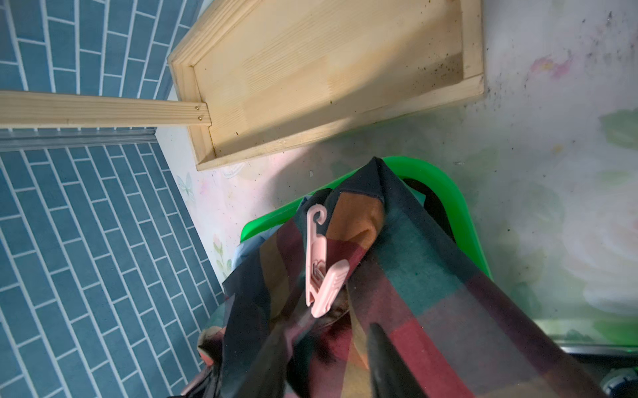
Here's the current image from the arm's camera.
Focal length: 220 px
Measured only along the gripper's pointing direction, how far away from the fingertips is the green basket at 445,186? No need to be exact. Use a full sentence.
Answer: Counting only the direction the gripper points, the green basket at 445,186 is ahead of the jaw tips by 12cm.
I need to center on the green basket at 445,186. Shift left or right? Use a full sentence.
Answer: To line up with the green basket at 445,186, the gripper must shift right.
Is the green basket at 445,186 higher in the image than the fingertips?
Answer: Yes.
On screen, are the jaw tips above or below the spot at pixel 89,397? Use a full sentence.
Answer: In the 2D image, the jaw tips are above the spot at pixel 89,397.
